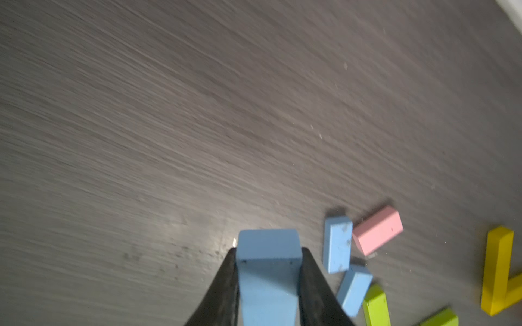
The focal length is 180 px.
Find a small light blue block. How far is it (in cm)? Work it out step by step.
Pixel: (336, 247)
Opposite edges: (335, 272), (339, 216)
Size in the image = √((339 - 335)² + (272 - 216)²) = 56 px
Real size ≈ 6.3 cm
Distance from the camera = focal length · real size / size in the image = 180 · 6.3 / 56 = 20.2 cm
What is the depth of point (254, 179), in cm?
19.1
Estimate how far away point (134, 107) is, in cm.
15.7
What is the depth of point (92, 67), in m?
0.146
